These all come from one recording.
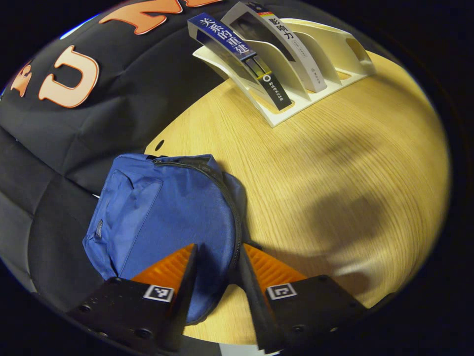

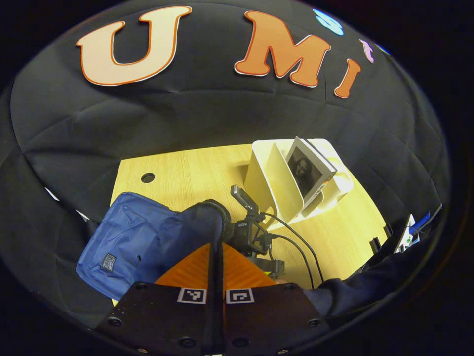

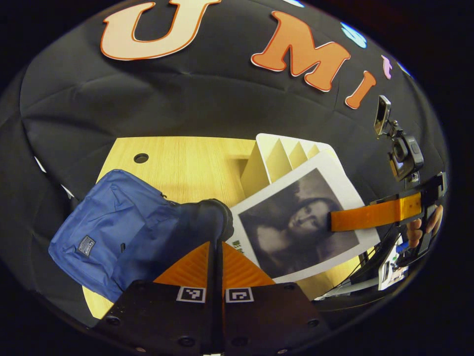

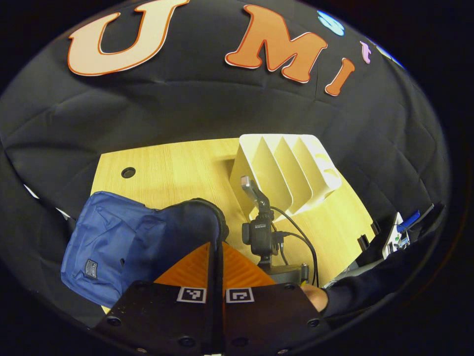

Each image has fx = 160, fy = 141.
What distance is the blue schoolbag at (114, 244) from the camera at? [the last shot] About 0.228 meters.
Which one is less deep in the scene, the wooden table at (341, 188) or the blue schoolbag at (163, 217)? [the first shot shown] The wooden table.
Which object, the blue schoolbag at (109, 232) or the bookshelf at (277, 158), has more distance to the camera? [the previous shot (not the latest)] The bookshelf.
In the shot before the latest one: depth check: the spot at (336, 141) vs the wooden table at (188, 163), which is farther The spot at (336, 141).
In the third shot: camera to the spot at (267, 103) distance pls About 0.541 meters.
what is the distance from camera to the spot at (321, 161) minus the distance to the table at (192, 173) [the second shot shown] About -0.220 meters.
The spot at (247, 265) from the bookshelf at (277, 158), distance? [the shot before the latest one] About 0.450 meters.
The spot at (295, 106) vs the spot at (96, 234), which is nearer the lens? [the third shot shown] The spot at (96, 234).
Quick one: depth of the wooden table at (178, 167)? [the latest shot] About 0.557 meters.
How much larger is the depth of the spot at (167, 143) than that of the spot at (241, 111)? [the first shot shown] About 0.170 meters.
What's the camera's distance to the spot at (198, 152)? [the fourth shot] About 0.634 meters.
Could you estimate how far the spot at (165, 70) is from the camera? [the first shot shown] About 0.403 meters.
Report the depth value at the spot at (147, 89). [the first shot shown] About 0.443 meters.
